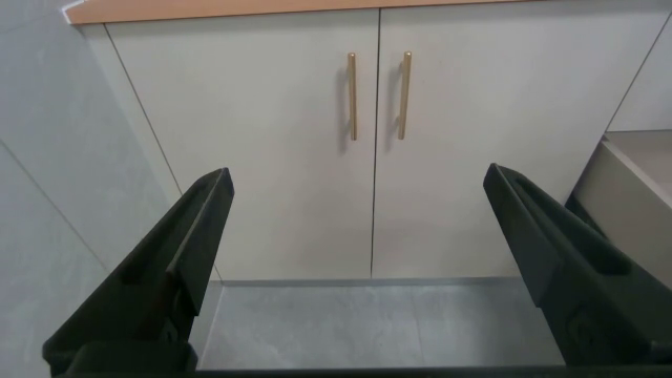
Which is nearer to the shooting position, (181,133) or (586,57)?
(586,57)

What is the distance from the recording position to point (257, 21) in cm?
47.8

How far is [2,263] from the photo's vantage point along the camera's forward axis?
38.3cm

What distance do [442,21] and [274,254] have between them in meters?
0.615

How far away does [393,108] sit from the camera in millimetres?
562

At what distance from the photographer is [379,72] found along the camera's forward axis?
20.56 inches

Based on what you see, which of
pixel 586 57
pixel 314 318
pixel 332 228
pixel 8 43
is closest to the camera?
pixel 8 43

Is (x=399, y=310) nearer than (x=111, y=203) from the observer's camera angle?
No

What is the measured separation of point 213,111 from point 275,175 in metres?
0.166

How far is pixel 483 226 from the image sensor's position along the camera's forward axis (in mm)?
748

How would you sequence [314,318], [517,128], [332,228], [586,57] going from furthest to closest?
[314,318] → [332,228] → [517,128] → [586,57]

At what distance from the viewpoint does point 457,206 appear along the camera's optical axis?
2.326 feet

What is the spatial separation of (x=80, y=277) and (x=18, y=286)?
9.2 centimetres

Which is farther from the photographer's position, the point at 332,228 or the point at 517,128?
the point at 332,228

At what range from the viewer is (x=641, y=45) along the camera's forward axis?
0.484m

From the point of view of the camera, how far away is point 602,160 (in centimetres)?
60.1

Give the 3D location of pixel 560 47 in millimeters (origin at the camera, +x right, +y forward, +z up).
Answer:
(332, 488, 214)

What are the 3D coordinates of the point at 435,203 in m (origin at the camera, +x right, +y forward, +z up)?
(0.211, 0.704, -0.019)

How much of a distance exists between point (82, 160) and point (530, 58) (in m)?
0.684

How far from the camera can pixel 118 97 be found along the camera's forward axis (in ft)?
1.861

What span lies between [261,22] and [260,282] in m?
0.739

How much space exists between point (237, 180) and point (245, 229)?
14.8 cm

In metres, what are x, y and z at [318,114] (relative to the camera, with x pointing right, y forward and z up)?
(-0.026, 0.576, 0.134)
